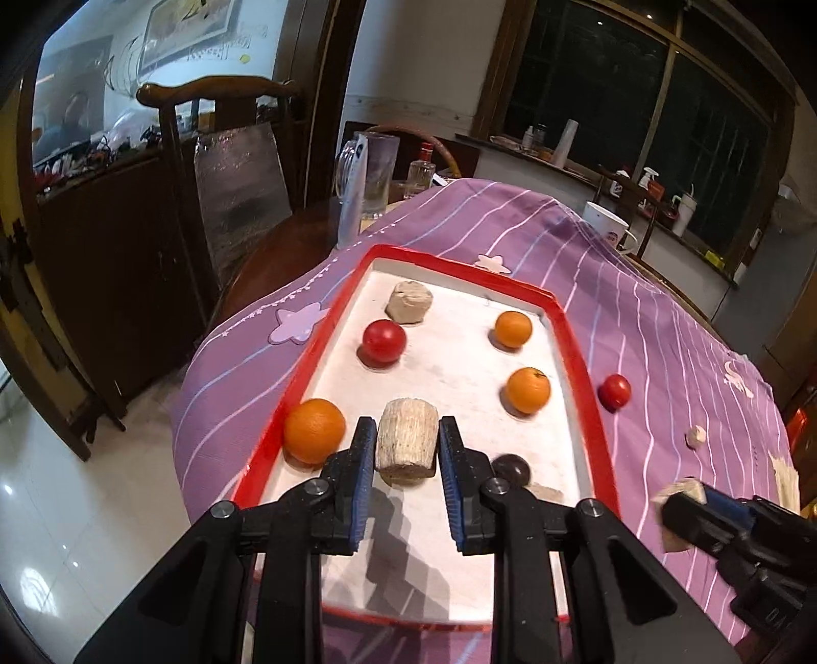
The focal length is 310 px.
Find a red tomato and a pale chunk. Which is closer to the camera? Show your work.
Red tomato: pixel (384, 337), depth ≈ 21.7 cm
Pale chunk: pixel (407, 432), depth ≈ 10.7 cm
Compare the depths: 10.7 < 21.7
Closer: pale chunk
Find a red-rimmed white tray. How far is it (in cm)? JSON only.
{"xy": [407, 572], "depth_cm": 12.8}
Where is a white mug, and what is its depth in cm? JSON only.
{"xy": [611, 227], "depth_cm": 49.0}
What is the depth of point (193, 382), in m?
0.218
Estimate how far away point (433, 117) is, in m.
1.368
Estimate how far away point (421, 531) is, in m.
0.147
